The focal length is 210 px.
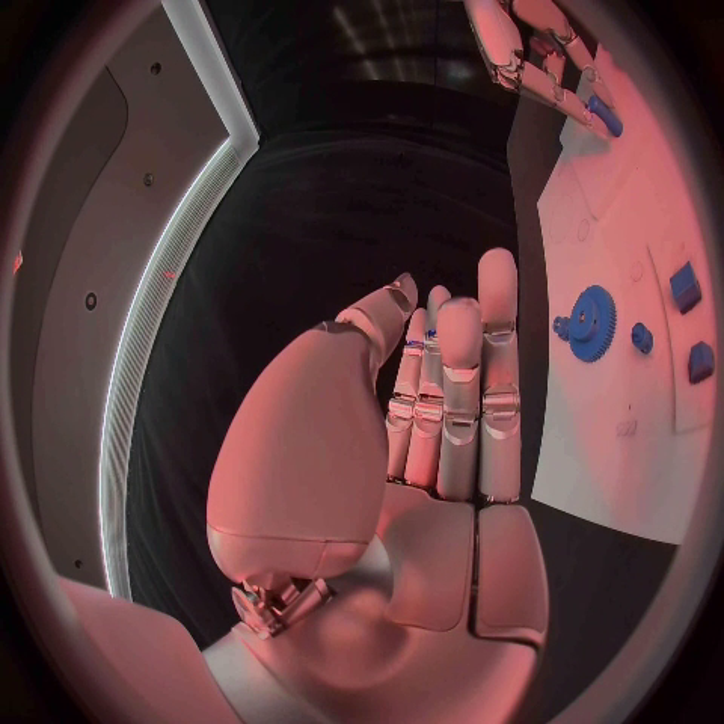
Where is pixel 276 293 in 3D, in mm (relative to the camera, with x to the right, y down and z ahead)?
(-358, -229, 774)

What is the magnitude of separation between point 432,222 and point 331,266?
0.428 m

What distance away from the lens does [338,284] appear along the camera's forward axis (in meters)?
0.725

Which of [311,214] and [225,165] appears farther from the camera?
[225,165]

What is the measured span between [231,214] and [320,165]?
62.2 cm

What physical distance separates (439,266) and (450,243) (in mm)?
104

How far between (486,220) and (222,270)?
1.283m

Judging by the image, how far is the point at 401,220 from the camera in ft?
2.455

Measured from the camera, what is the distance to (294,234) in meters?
0.836

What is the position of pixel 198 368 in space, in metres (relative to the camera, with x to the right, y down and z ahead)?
(-0.783, 0.020, 0.780)

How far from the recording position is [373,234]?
2.473ft

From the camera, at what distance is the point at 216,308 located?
83.8cm

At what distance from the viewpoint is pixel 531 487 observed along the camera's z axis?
0.185 metres

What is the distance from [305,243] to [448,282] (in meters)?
0.597

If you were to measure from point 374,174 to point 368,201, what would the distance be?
175 mm

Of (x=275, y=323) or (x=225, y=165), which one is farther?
(x=225, y=165)

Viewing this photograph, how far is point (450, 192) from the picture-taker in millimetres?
752

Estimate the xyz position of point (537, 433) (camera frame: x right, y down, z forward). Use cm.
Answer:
(22.6, 7.3, 20.5)

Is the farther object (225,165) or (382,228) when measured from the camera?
(225,165)

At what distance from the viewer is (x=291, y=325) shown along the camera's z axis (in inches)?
28.49

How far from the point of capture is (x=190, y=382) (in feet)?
2.535
